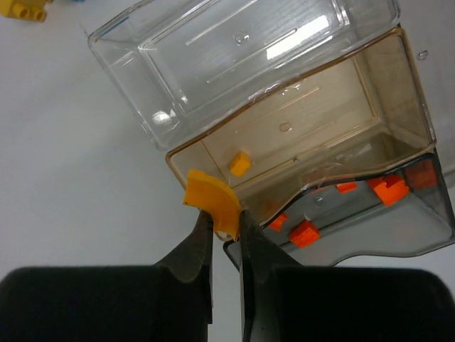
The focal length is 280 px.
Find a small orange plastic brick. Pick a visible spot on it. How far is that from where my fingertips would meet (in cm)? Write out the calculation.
Where the fingertips would meet: at (227, 217), depth ≈ 14.9 cm
Small orange plastic brick: at (306, 234), depth ≈ 26.4 cm
Forward = object depth - fingertip depth = 26.4 - 14.9 = 11.5 cm
Right of the fingertips ≈ 7.3 cm
Down from the fingertips ≈ 3.5 cm
Straight-line distance = √(forward² + right² + down²) = √(11.5² + 7.3² + 3.5²) = 14.1 cm
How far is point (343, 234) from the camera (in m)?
0.270
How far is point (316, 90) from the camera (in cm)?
22.5
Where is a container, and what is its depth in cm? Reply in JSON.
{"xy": [350, 119], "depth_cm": 23.3}
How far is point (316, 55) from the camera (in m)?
0.215
